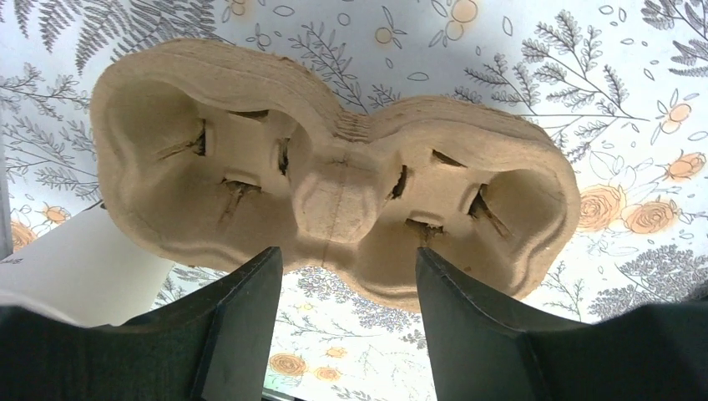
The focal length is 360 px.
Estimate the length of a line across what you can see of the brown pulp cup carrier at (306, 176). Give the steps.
Physical size ≈ 20.6 cm
Edge pixels: (94, 130), (571, 234)
Size in pixels = √((571 − 94)² + (234 − 130)²) = 488 px
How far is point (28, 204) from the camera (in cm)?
27.0
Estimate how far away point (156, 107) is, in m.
0.16
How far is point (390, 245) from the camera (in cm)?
20.1
